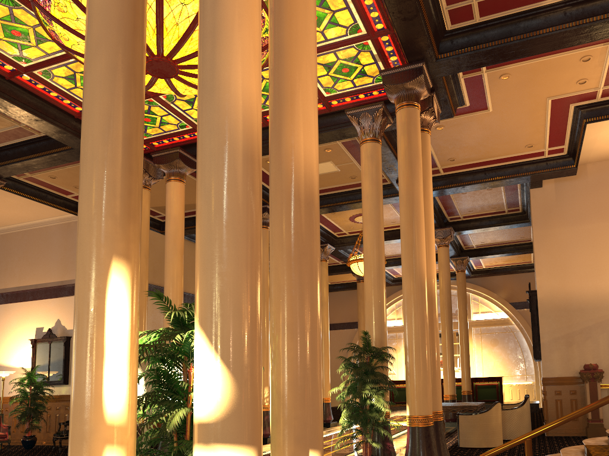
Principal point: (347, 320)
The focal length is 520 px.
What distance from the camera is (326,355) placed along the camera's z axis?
16529 mm

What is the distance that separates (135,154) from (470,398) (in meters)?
17.2

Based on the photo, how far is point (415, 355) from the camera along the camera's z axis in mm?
7058

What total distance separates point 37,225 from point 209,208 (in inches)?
583

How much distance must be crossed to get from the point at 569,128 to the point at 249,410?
986 centimetres

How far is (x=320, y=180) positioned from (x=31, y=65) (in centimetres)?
626

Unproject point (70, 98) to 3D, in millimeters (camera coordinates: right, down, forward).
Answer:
(-4514, -3607, 8399)

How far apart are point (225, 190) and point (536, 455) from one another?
8164 millimetres

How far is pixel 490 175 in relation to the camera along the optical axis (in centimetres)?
1197

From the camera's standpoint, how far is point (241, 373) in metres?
2.57

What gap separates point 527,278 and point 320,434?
21514mm

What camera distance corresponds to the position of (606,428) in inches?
451

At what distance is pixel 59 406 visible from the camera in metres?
13.8

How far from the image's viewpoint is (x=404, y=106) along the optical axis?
7.48m

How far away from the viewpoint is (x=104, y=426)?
281 centimetres

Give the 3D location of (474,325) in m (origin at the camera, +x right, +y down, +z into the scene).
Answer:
(5.87, 0.23, 23.50)

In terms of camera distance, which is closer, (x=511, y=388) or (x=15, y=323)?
(x=15, y=323)

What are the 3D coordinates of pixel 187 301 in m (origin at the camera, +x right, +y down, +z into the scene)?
(-4.91, -0.58, 16.07)

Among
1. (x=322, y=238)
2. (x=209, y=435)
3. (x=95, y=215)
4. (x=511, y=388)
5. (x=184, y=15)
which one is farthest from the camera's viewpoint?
(x=511, y=388)

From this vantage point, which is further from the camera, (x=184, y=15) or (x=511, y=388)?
(x=511, y=388)

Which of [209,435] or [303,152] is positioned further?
[303,152]

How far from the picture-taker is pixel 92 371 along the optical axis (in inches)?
111

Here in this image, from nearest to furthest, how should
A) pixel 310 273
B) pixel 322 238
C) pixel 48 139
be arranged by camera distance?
pixel 310 273 → pixel 48 139 → pixel 322 238
